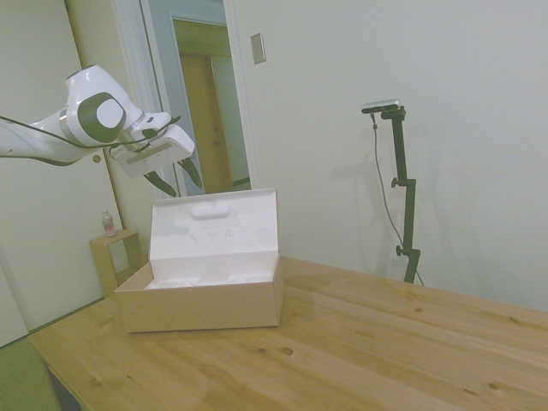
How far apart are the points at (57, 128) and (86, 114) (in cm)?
6.9
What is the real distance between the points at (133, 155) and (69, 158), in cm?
14.6
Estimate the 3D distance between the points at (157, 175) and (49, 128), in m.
0.261
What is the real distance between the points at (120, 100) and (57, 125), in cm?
12.8
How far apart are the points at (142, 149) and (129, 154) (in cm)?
5.4
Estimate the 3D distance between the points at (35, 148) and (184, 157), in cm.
28.7
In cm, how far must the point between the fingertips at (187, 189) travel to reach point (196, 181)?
5.4
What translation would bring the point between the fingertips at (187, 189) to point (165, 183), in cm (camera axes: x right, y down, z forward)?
-5.3, -1.5, -0.8
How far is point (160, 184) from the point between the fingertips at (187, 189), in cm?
6.7
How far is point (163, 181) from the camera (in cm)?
86.7
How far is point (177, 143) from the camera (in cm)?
74.9
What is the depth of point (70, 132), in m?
0.619
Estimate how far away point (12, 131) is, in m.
0.593
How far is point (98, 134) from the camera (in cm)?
62.5
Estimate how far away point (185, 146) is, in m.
0.757
